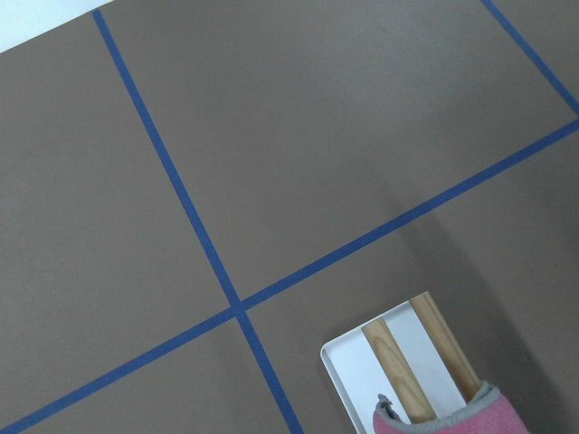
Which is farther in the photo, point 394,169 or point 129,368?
point 394,169

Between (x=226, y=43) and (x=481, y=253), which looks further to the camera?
(x=226, y=43)

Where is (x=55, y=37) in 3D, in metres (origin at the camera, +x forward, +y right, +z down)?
(0.501, -0.280, -0.218)

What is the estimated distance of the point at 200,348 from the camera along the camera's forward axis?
38.7 centimetres

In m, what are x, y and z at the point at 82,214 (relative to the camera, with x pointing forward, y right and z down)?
(0.431, -0.212, -0.005)

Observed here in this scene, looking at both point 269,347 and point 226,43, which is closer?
point 269,347

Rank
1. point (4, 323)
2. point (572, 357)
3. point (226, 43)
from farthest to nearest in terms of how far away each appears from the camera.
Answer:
point (226, 43) → point (4, 323) → point (572, 357)

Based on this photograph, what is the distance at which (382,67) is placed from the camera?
461mm

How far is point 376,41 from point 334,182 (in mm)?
176

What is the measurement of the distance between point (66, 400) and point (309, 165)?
31.7 cm

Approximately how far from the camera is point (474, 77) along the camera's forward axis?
1.479 ft

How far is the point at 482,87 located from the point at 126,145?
0.385 m

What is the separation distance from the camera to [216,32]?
48.7 cm

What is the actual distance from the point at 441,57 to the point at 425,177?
5.67 inches

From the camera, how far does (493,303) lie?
0.383 meters

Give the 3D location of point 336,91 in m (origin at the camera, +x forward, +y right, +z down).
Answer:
(0.455, 0.051, -0.138)

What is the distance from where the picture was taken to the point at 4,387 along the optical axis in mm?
386

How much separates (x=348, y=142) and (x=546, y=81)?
221 millimetres

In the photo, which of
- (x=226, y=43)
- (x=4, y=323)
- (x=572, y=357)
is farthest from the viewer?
(x=226, y=43)

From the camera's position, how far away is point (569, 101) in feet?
1.432

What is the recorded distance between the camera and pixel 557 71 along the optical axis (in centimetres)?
44.7

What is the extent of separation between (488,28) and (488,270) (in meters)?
0.274

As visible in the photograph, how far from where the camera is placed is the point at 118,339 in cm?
39.3
